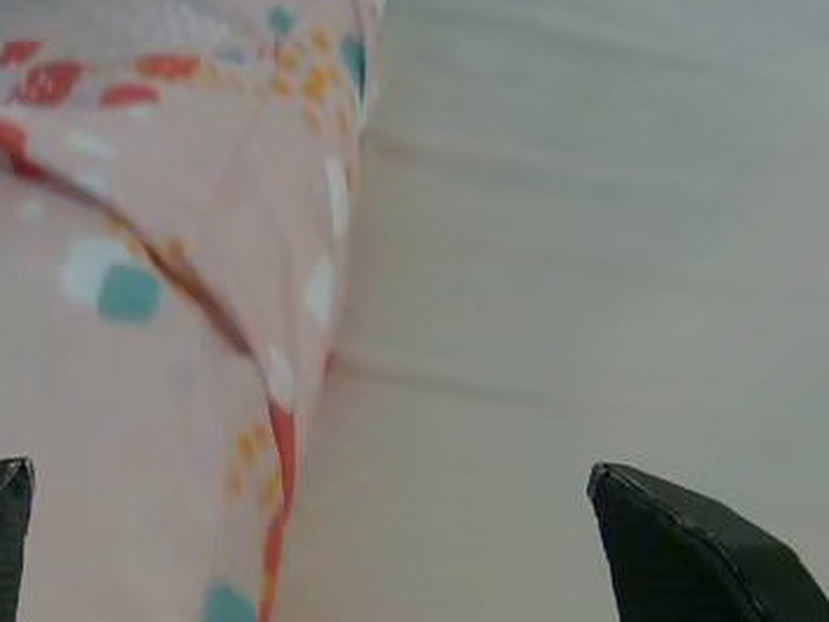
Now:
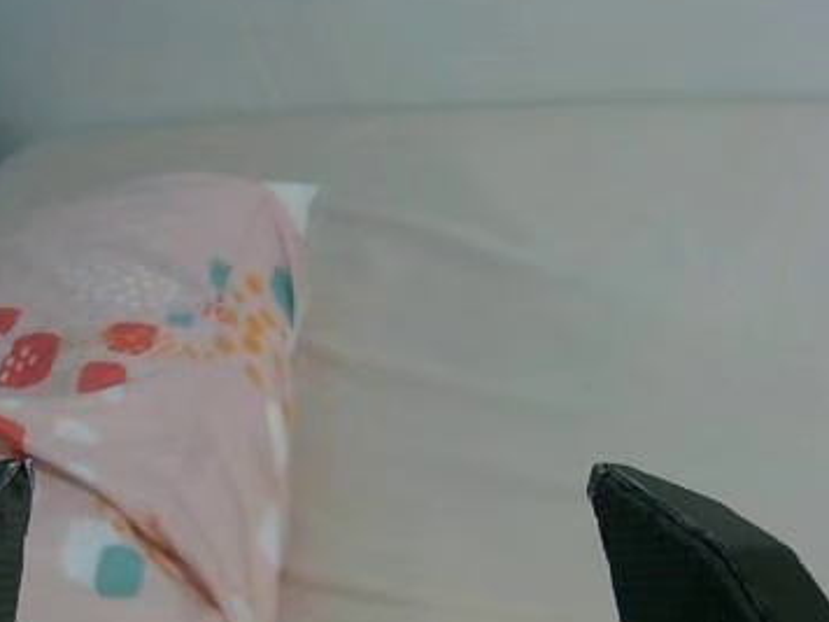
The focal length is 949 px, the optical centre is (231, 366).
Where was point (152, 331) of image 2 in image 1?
[193, 62]
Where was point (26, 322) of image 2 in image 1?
[47, 53]
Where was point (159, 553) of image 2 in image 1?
[181, 286]
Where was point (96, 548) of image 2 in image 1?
[103, 265]
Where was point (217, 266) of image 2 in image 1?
[278, 15]
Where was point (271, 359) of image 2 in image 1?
[335, 115]
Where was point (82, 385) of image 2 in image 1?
[103, 103]
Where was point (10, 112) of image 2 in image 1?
out of view
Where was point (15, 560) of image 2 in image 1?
on the gripper
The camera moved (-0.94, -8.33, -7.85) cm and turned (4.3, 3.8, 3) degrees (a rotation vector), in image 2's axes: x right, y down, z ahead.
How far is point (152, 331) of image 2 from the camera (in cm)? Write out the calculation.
Same point in image 1: (193, 62)
Lens distortion: small
Corrected for the turn = (193, 62) rotated by (-4.3, -3.8, -3) degrees = (117, 141)
Disparity in y = 141 − 331 = -190 px
Pixels from centre = 141 − 366 = -225 px
Depth = (focal length × move down − pixels from centre × move ahead) ÷ disparity = (949 × (-8.33) − (-225) × (-7.85)) ÷ (-190) = (-7905.17 − 1766.25) ÷ (-190) = -9671.42 ÷ (-190) = 50.9 cm
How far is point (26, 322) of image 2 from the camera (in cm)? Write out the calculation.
Same point in image 1: (47, 53)
Lens distortion: small
Corrected for the turn = (47, 53) rotated by (-4.3, -3.8, -3) degrees = (-29, 138)
Disparity in y = 138 − 322 = -184 px
Pixels from centre = 138 − 366 = -228 px
Depth = (focal length × move down − pixels from centre × move ahead) ÷ disparity = (949 × (-8.33) − (-228) × (-7.85)) ÷ (-184) = (-7905.17 − 1789.8) ÷ (-184) = -9694.97 ÷ (-184) = 52.7 cm
